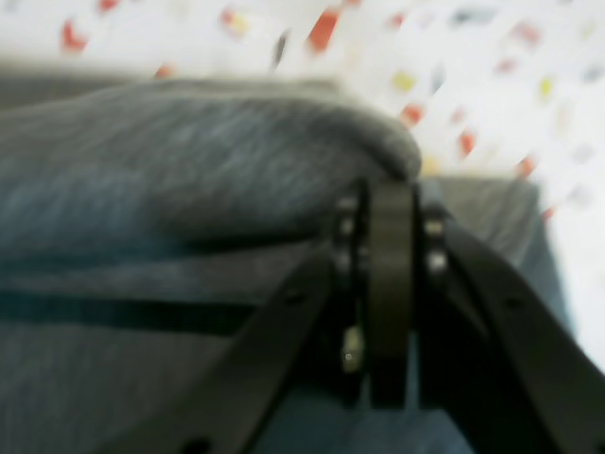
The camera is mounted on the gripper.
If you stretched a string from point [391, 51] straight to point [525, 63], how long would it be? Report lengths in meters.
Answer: 0.057 meters
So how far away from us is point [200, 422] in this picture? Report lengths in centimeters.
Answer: 6.4 centimeters
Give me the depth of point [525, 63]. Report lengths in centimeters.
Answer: 21.3 centimeters
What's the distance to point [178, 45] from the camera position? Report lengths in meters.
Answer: 0.218 meters
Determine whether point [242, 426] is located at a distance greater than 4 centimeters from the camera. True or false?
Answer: true
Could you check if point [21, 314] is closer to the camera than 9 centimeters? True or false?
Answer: false
